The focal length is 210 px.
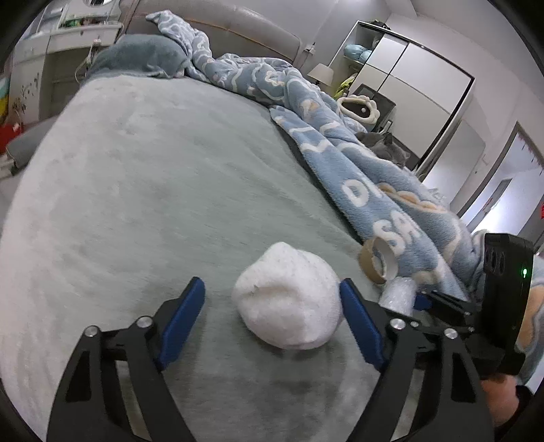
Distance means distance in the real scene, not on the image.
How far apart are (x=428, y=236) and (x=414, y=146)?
1.793 metres

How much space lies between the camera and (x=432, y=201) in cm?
25.8

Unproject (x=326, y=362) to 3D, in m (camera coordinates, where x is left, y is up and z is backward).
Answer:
(-0.040, -0.098, -0.123)

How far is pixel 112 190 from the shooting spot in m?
0.144

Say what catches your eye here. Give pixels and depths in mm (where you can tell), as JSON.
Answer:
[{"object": "roll", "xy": [400, 296], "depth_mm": 155}, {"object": "cardboard ring", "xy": [374, 262]}, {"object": "white fluffy wad", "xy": [289, 303], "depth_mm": 99}, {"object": "grey cat", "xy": [384, 146], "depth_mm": 494}]

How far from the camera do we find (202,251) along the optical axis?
0.490 ft

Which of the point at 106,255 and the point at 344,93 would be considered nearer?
the point at 106,255

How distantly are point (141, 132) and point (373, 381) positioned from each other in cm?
38.0

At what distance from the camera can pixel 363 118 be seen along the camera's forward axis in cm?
146.1

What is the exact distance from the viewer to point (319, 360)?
12.2cm

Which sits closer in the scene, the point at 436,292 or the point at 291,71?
the point at 436,292

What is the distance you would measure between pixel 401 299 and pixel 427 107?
2.101m

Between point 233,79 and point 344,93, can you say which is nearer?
point 233,79

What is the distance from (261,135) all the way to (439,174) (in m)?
2.240

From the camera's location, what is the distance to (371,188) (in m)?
0.281

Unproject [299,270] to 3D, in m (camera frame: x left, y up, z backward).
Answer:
(-0.015, -0.023, -0.106)

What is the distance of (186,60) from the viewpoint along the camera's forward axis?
22.57 inches

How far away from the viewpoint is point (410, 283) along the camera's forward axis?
6.63 inches
